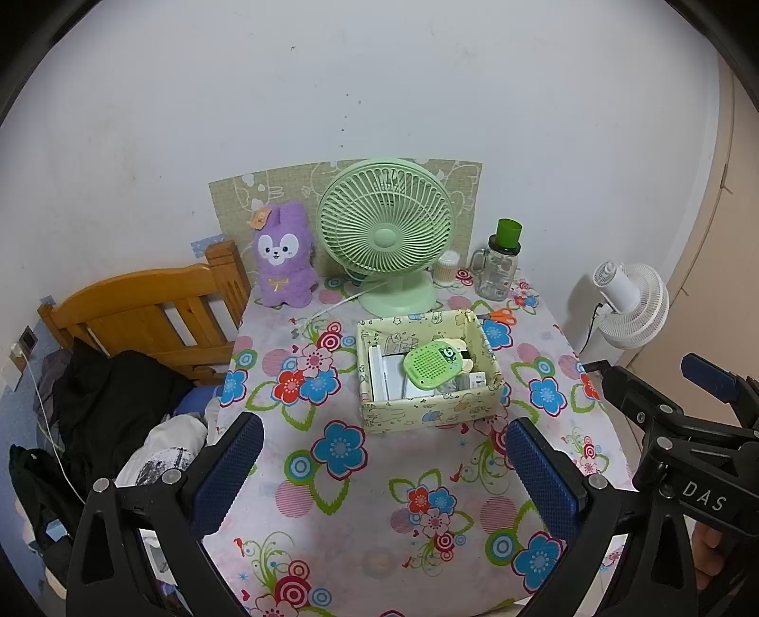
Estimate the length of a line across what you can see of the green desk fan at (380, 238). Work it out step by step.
Actual span ≈ 21.6 cm
Edge pixels: (319, 238), (451, 238)
Span in pixels = 451 - 319 = 132 px
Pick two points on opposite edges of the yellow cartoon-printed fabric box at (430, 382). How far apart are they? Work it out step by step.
Actual span ≈ 17.6 cm
Edge pixels: (422, 314), (436, 425)
Span in pixels = sqrt((436 - 422)^2 + (425 - 314)^2) = 112 px
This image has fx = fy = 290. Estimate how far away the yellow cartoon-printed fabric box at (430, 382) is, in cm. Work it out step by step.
Distance = focal length * actual span / span in pixels = 290 * 17.6 / 112 = 45.6 cm
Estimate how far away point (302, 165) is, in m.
0.51
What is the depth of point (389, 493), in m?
0.36
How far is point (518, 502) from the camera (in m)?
0.34
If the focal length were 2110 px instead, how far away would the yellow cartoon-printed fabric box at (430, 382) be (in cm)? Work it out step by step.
Distance = focal length * actual span / span in pixels = 2110 * 17.6 / 112 = 331.6 cm
